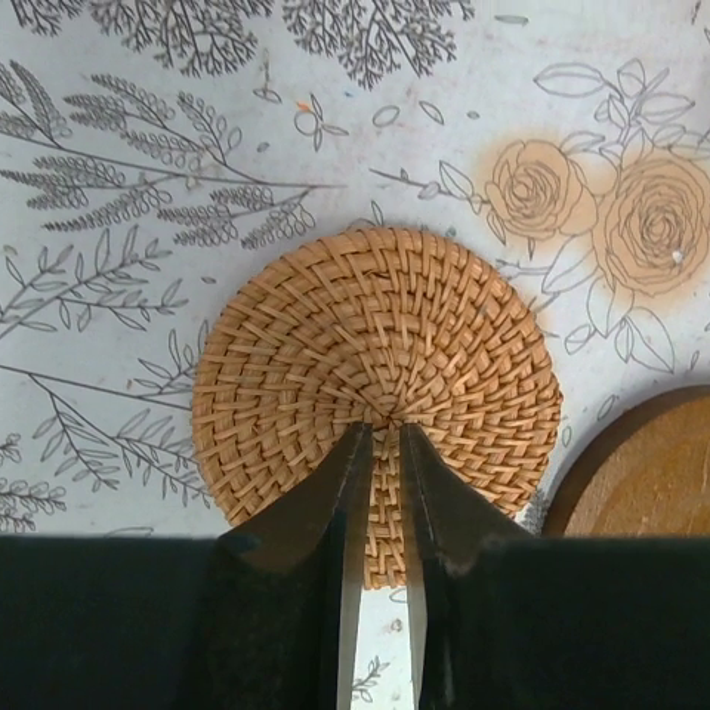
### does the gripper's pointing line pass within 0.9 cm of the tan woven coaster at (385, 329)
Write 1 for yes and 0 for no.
0

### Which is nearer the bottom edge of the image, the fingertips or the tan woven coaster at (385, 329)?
the fingertips

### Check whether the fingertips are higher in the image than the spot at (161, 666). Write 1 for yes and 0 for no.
1

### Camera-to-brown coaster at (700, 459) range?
17.6 cm

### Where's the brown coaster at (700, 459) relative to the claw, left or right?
right

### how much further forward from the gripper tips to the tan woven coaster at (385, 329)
1.9 cm

